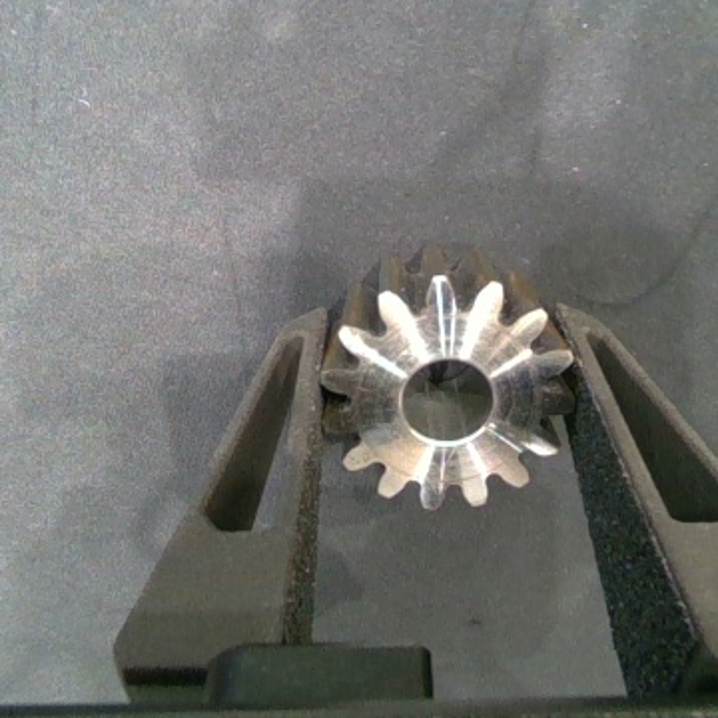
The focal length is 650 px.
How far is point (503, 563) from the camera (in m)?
0.147
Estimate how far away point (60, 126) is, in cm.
11.2
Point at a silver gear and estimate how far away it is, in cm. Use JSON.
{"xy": [447, 340], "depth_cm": 10.3}
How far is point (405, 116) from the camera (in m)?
0.110
